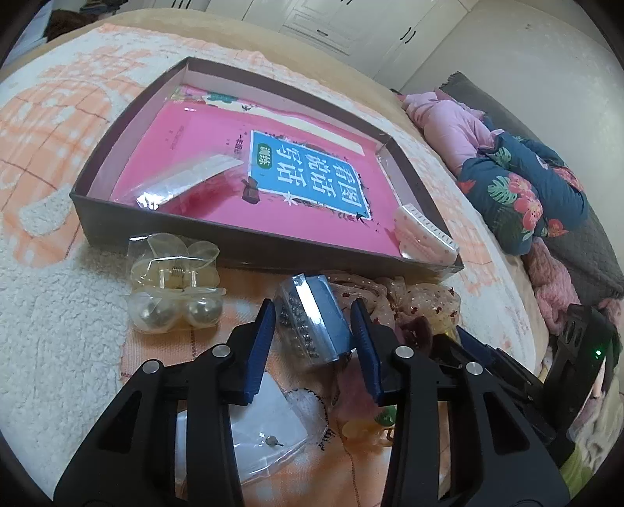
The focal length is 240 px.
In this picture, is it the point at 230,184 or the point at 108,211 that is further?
the point at 230,184

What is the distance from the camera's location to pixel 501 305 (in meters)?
0.310

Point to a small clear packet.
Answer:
(312, 316)

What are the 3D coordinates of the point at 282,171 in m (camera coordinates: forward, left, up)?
(0.193, 0.025, 0.064)

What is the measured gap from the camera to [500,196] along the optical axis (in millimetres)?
530

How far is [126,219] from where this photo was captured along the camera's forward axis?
0.257 feet

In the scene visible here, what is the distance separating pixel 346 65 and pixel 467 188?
1.208m

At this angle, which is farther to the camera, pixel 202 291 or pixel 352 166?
pixel 352 166

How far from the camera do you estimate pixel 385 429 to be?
9.0cm

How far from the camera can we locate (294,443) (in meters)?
0.082

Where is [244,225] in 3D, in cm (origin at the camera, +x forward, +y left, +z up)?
(14.7, 4.2, 1.4)

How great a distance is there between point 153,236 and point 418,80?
3.088m

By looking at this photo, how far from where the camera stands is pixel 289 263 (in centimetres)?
12.9

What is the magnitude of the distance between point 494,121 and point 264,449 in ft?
6.385

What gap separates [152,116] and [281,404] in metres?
0.223

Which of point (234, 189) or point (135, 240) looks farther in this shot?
point (234, 189)

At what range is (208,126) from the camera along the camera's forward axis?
0.181m

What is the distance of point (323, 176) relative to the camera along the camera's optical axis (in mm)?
220
